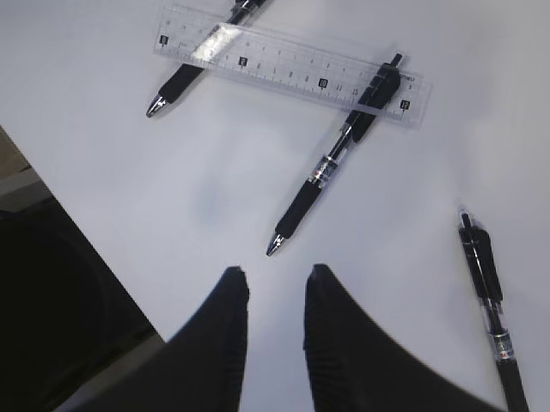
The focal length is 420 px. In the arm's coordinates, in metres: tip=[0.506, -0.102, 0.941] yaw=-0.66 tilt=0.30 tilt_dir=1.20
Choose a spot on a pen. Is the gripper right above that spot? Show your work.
Pen: pixel (384, 85)
Spot straight below the gripper: (289, 195)
Offset right in the picture ≈ 0.058 m
Offset up in the picture ≈ 0.068 m
Picture right, in the arm's axes = (cos(yaw), sin(yaw)) = (cos(-0.66), sin(-0.66)) = (0.790, -0.613)
Picture up, in the arm's axes = (-sin(yaw), cos(yaw)) = (0.613, 0.790)
Move = offset right · picture right + offset up · picture up = 0.058 · (0.790, -0.613) + 0.068 · (0.613, 0.790) = (0.088, 0.018) m
Target = tip + move = (0.506, -0.102) + (0.088, 0.018) = (0.594, -0.084) m
Length of the move = √(0.088² + 0.018²) = 0.090 m
Lined up (within 0.02 m)? 0.090 ≥ 0.02, so no
